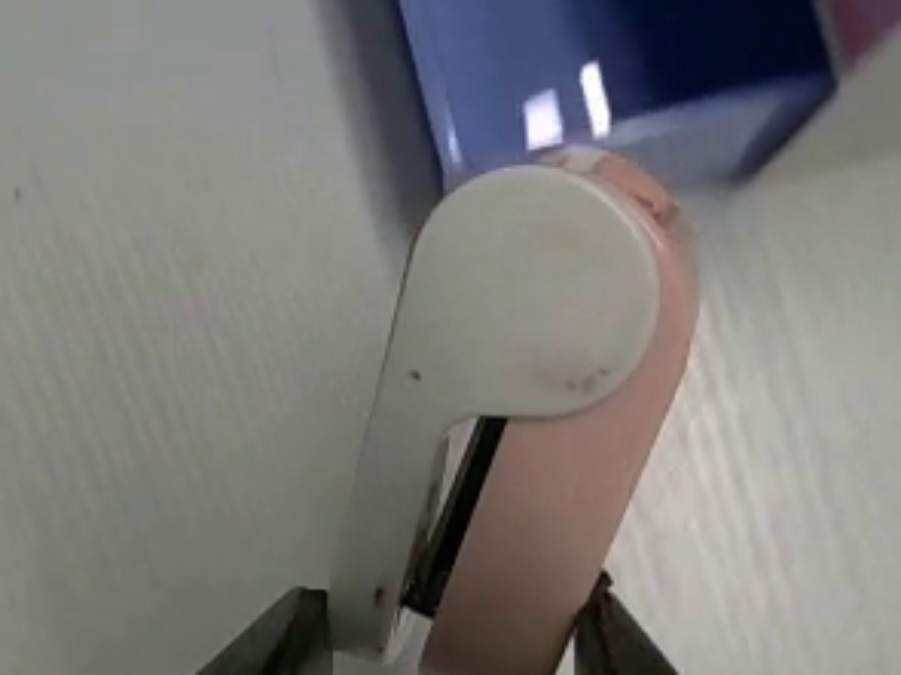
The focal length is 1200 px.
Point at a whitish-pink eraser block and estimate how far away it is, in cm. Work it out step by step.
Pixel: (520, 423)
Edge pixels: (383, 372), (645, 463)
Size in the image = sqrt((645 - 383)**2 + (463 - 372)**2) = 277 px
Actual size ~ 3.0 cm
Distance = focal length * actual size / size in the image = 1200 * 3.0 / 277 = 13.0 cm
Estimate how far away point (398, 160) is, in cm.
29.1
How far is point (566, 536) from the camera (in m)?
0.134
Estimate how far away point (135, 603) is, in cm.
29.0
